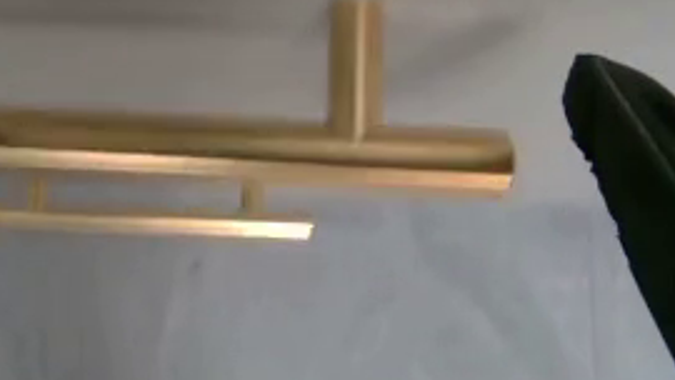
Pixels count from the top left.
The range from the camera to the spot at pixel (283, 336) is 560 millimeters.
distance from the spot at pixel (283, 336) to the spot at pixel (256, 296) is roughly 32 millimeters
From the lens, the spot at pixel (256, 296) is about 558 millimeters away.
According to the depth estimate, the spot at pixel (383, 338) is 573 millimeters from the camera.
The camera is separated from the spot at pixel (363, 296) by 573 millimeters.
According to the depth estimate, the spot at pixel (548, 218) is 605 millimeters from the camera.
